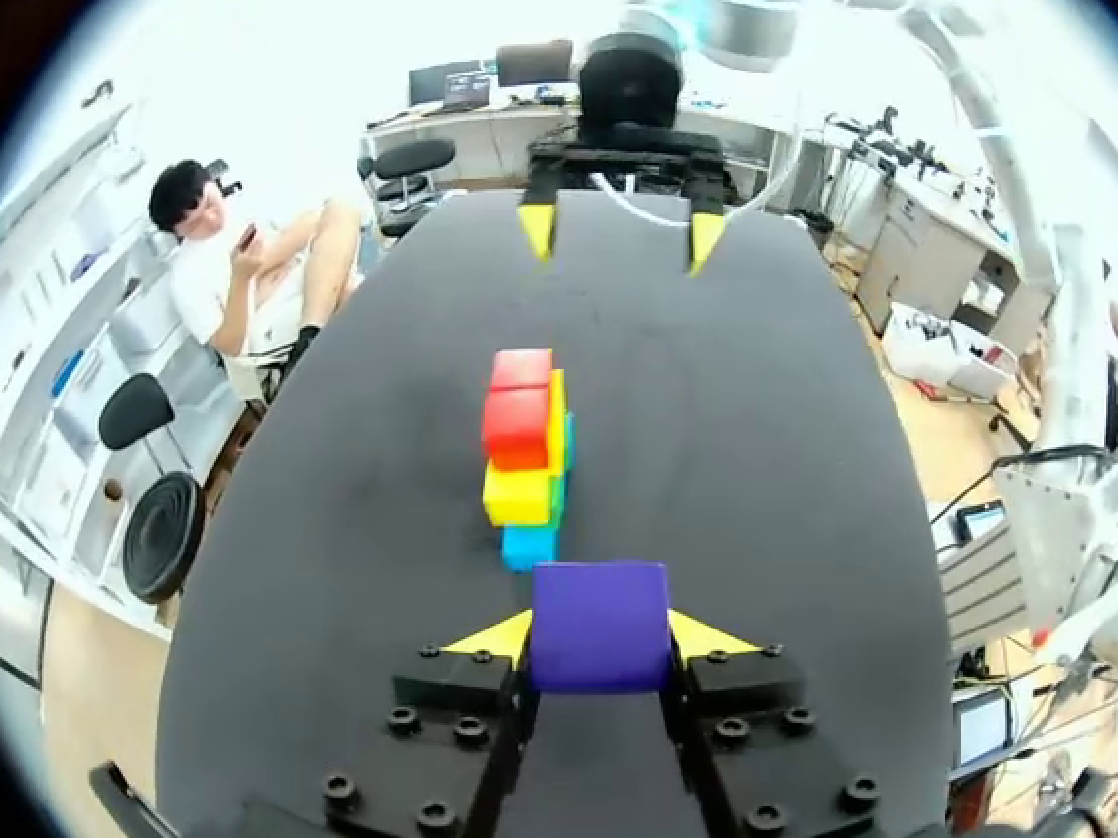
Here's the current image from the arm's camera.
Input: Which sits further from the lens, the red cube at (515,414) or the purple cube at (600,616)?
Output: The red cube
Input: For a two-finger grasp, how wide is the yellow cube at (515,497)?
Output: 34 millimeters
Input: Width of the red cube at (515,414) please.
Output: 31 millimeters
